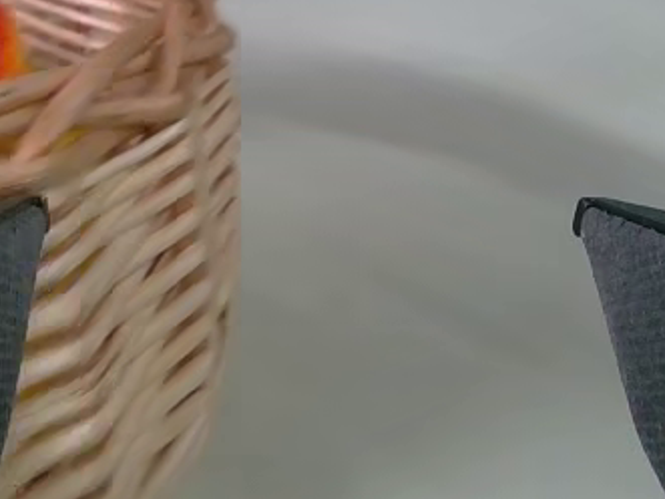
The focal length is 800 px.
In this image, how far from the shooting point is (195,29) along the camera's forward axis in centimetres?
15.6

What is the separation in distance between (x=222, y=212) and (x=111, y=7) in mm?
71

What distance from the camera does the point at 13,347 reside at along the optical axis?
88mm

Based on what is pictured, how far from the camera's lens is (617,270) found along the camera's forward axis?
0.10 metres

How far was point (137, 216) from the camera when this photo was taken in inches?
5.34

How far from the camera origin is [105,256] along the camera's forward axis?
5.10 inches

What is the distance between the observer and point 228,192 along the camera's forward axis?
0.564ft

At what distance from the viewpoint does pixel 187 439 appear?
171 mm

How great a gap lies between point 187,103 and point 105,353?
0.155 ft

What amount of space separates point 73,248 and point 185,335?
0.154 feet

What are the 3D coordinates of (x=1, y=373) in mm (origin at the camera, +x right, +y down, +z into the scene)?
(-36, 13, 84)

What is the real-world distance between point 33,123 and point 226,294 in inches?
2.95

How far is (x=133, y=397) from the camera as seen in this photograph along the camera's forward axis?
0.480 feet

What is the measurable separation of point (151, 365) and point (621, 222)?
91 mm

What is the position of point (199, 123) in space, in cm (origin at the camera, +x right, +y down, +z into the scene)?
(-2.6, -2.4, 15.2)

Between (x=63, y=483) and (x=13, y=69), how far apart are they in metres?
0.08

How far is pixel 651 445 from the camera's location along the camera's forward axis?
3.71 inches

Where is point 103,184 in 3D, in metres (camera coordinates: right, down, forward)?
(-0.036, -0.010, 0.124)
